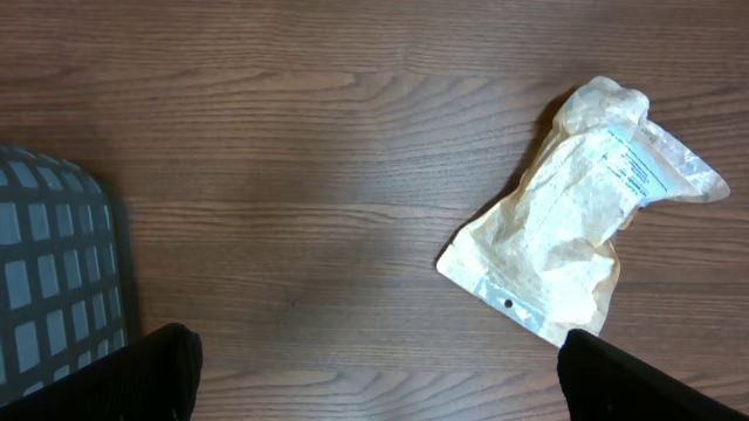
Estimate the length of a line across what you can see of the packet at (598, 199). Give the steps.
Actual size ≈ 21.0 cm
Edges: (496, 308), (664, 130)
Size in pixels = √((664 − 496)² + (308 − 130)²) = 245 px
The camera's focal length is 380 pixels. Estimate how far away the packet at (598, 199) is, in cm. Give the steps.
Distance = focal length × actual size ÷ size in pixels = 380 × 21.0 ÷ 245 = 32.6 cm
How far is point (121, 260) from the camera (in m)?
0.357
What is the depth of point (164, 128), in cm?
35.4
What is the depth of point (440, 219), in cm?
36.4
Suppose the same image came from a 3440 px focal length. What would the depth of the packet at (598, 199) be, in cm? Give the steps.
Distance = focal length × actual size ÷ size in pixels = 3440 × 21.0 ÷ 245 = 294.9 cm
